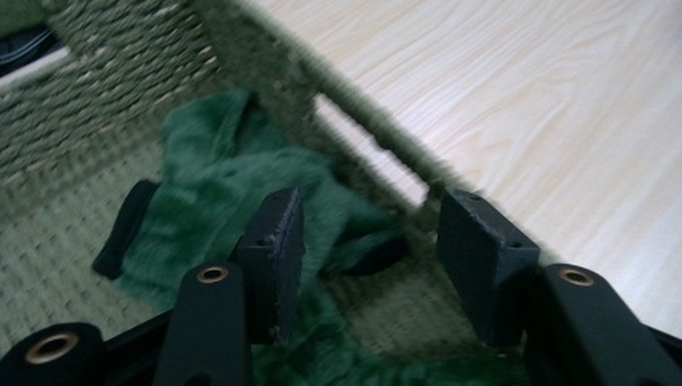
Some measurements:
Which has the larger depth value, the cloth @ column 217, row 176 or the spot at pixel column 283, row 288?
The cloth @ column 217, row 176
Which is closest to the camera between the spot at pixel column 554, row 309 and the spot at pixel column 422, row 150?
The spot at pixel column 554, row 309
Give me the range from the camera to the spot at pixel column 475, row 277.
About 82 mm
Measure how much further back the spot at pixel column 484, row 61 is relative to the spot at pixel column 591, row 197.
About 64 mm
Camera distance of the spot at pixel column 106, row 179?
About 267 mm
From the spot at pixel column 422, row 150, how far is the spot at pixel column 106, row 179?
About 247 mm
